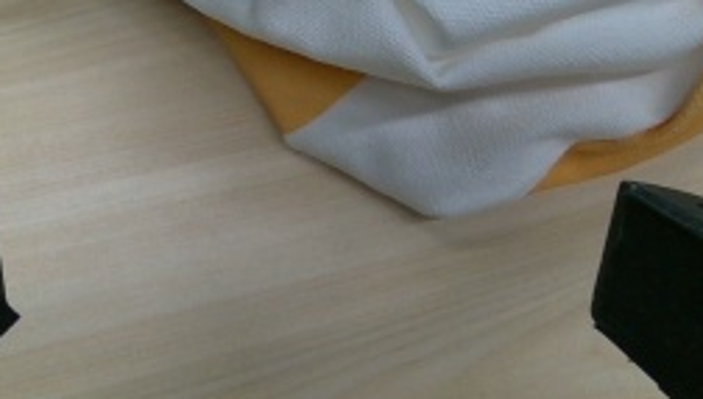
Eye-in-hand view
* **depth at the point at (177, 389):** 0.146 metres
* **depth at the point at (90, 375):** 0.145 metres
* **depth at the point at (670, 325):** 0.088 metres
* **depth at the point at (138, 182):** 0.165 metres
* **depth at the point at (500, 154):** 0.154 metres
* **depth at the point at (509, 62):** 0.135 metres
